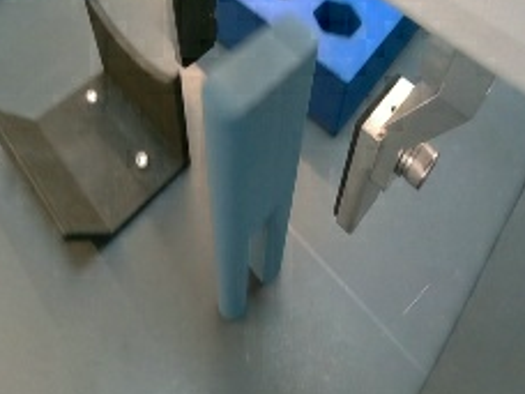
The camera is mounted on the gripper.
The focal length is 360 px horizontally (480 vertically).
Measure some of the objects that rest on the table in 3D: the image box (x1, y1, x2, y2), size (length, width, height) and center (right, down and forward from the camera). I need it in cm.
blue-gray plastic block: [203, 16, 318, 318]; [5.1, 2.2, 15.0]; [-0.6, 0.4, 19.6] cm

